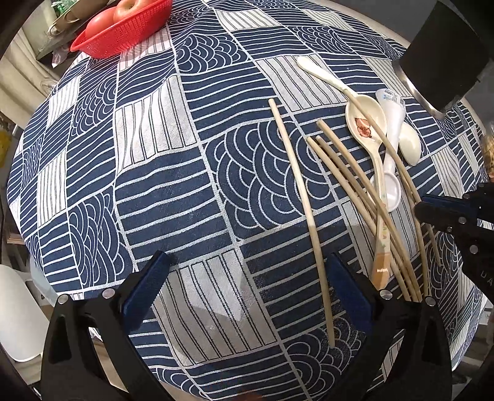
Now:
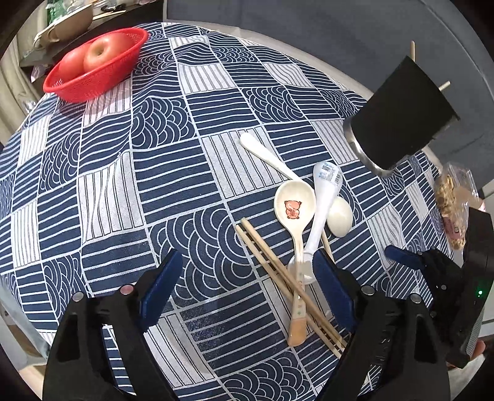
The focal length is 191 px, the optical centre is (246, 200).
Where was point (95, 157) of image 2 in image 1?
[135, 89]
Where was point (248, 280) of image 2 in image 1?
[326, 202]
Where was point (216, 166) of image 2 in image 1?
[277, 83]
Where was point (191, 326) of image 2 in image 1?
[254, 267]
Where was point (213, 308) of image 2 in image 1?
[284, 239]
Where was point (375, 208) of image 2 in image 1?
[436, 146]
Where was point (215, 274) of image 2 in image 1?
[287, 194]
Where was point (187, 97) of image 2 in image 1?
[232, 33]
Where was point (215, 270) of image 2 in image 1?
[287, 188]
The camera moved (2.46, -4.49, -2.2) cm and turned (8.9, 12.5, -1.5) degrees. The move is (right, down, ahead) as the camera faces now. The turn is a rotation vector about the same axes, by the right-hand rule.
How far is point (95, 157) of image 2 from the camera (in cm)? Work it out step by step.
In image 1: (135, 89)
Lens distortion: too large to triangulate
Depth ≈ 15.2 cm
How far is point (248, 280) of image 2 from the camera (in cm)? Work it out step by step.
In image 1: (326, 202)
Lens distortion: too large to triangulate
Depth ≈ 14.9 cm
